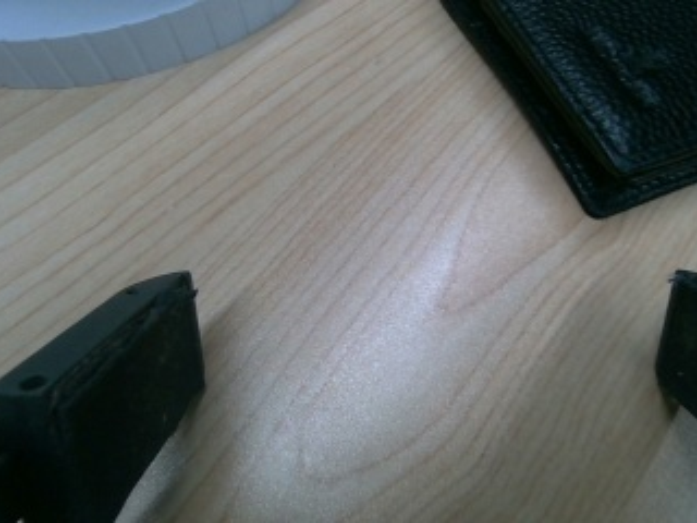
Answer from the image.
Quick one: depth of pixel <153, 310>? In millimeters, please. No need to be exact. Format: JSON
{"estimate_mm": 73}

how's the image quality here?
it's a bit soft and grainy, with a pale glare patch near the middle.

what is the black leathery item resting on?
the wood-grain surface

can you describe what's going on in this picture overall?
it's a close-up view down at a light wood-grain surface, with two dark gripper fingers coming in from the lower left and right edges. a black leathery wallet-like item is partly in view at the top right, and a pale round thing with a ribbed edge is cut off at the top left. nothing is being held between the fingers.

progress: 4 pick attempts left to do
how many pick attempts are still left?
there are 4 pick attempts left.

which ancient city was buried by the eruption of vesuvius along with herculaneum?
pompeii

